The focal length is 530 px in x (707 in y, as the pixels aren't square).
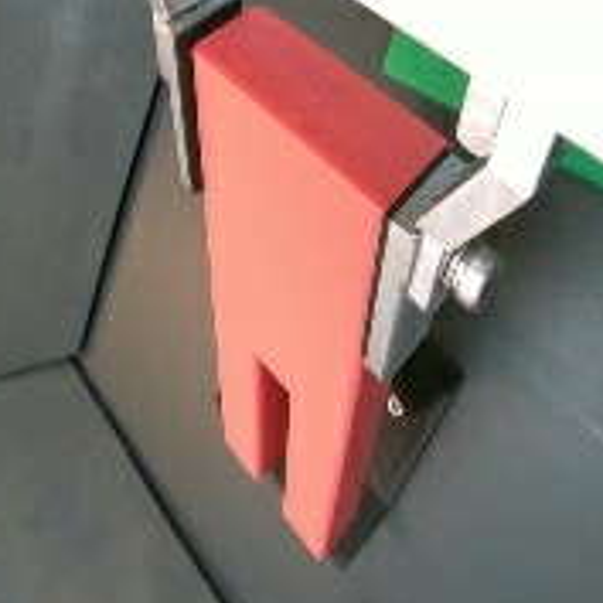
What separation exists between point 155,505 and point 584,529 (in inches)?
12.52

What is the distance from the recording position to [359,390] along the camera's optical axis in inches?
5.77

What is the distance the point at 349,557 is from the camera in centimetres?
30.9

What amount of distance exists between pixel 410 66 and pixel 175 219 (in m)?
0.23

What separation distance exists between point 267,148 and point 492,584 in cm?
25.3

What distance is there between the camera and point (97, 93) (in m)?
0.42

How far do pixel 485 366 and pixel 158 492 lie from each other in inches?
11.40

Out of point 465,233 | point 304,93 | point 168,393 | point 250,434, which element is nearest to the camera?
point 465,233

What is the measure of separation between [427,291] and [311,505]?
11.8 cm

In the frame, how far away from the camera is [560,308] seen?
276 millimetres

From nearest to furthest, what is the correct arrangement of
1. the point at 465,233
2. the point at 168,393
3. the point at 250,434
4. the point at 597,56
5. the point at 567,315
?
the point at 597,56 → the point at 465,233 → the point at 250,434 → the point at 567,315 → the point at 168,393

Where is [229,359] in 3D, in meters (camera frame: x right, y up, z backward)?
(-0.028, -0.017, -0.202)

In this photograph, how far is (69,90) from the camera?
41.6 cm

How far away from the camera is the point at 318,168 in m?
0.12

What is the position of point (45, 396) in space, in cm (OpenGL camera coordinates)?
(-24.4, -6.8, -48.9)

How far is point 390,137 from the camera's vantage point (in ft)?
0.39

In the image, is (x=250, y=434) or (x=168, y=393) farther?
(x=168, y=393)

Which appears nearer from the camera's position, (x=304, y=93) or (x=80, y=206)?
(x=304, y=93)

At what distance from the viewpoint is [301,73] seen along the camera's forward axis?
0.428ft

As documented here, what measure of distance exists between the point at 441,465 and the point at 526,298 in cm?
8.6

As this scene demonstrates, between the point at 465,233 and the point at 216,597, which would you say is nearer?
the point at 465,233

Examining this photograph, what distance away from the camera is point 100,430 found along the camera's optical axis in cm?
47.0

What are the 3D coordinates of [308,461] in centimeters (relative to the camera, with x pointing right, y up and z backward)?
(0.2, -4.3, -19.0)
